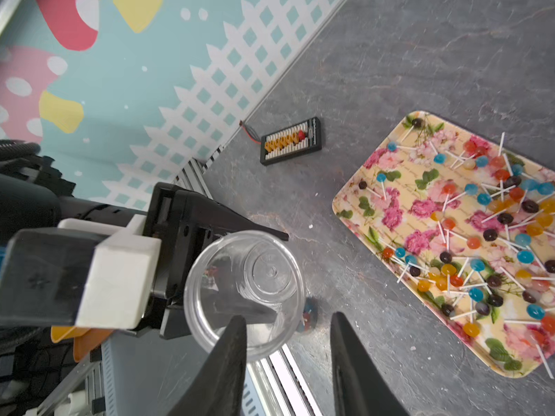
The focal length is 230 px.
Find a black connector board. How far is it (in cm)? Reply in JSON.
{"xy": [296, 140], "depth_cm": 49.4}
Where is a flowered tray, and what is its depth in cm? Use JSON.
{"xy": [393, 221], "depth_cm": 36.5}
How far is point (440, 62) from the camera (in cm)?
40.9
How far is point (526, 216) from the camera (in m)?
0.291
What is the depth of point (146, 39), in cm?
48.8
